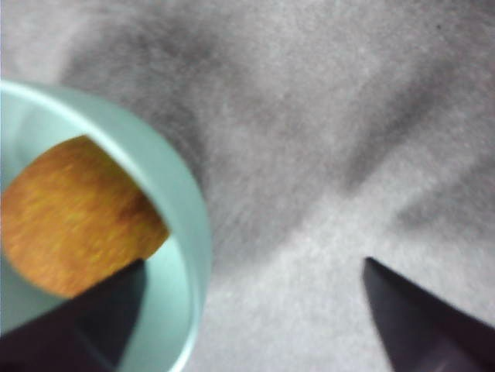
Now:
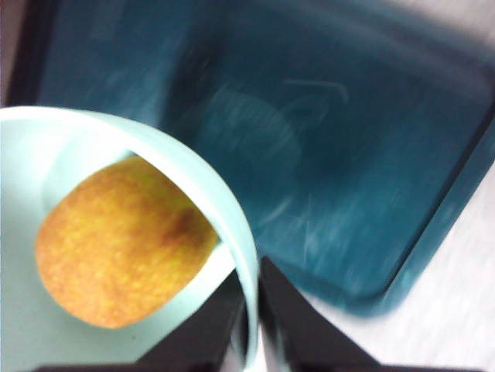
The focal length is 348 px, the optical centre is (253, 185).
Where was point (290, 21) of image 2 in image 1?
out of view
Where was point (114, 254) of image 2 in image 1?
moved
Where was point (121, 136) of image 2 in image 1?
moved
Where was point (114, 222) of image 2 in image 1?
moved
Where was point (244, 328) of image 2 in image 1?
on the gripper
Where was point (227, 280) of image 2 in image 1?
on the gripper
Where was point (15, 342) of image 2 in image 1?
out of view
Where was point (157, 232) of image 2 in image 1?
moved
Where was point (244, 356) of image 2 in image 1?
moved
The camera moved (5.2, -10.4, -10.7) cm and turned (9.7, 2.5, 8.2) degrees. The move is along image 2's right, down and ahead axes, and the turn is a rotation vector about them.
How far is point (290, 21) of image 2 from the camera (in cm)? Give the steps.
Match in image 1: out of view, so can't triangulate
Depth ≈ 18.5 cm
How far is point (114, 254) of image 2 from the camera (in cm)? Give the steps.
Match in image 1: it moved, so can't triangulate
Depth ≈ 11.1 cm
